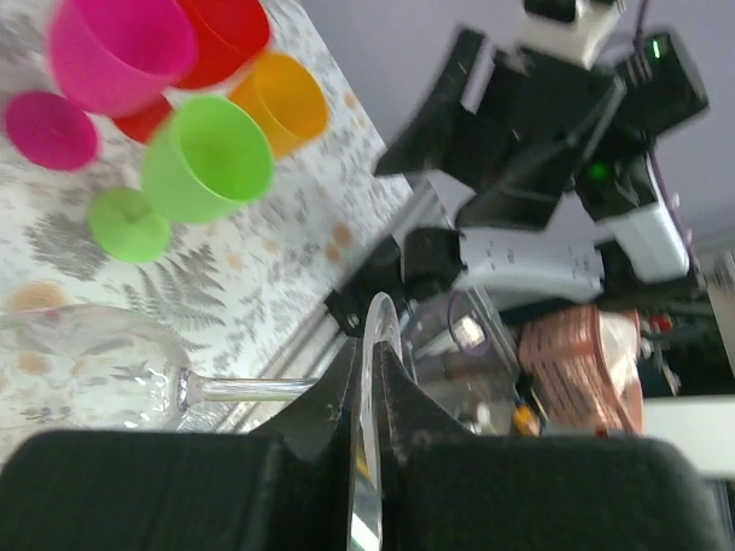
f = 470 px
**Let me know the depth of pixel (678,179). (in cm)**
72.3 centimetres

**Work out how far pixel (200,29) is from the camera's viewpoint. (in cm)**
36.3 centimetres

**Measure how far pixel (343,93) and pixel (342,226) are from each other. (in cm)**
24.9 centimetres

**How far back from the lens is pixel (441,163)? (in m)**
0.356 metres

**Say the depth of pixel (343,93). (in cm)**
77.9 centimetres

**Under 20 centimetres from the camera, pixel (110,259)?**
no

